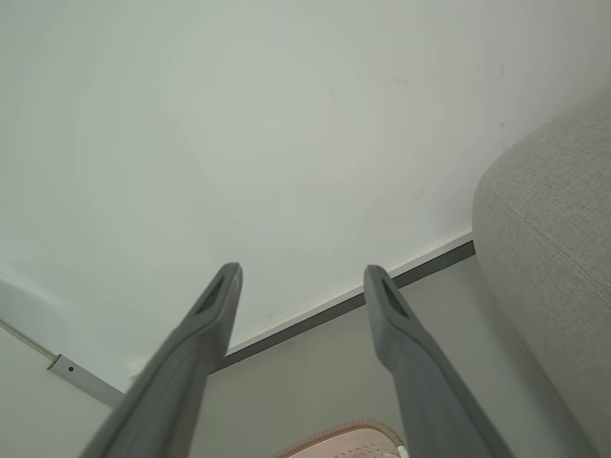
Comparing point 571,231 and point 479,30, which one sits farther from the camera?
point 479,30

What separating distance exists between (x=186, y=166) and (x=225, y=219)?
0.138m

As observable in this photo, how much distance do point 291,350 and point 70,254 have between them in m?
0.637

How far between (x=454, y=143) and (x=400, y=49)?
0.204 metres

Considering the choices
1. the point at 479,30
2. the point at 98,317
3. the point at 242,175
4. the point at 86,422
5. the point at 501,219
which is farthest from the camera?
the point at 98,317

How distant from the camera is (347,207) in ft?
2.284

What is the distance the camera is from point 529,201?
0.309m

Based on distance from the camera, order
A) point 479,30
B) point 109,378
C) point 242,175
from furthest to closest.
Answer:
point 109,378 → point 242,175 → point 479,30

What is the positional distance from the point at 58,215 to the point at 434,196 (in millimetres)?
864

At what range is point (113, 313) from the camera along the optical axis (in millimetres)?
883

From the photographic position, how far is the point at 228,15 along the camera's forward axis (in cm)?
52.9

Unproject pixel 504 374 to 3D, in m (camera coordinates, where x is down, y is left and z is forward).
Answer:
(0.247, -0.337, 0.502)

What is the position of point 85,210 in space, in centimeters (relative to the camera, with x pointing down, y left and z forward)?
(-4.2, 51.1, 71.6)

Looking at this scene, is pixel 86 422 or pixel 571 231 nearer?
pixel 571 231

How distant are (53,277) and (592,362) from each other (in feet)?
3.574

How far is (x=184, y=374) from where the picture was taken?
68mm

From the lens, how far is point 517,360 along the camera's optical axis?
0.507 meters

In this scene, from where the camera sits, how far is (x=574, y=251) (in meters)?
0.246

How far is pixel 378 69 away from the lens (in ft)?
1.842

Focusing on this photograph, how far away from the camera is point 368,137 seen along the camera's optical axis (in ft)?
2.035

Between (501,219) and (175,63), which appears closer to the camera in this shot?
(501,219)

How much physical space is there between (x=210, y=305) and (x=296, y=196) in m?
0.606

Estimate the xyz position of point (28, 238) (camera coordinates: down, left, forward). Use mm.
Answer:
(22, 696, 758)
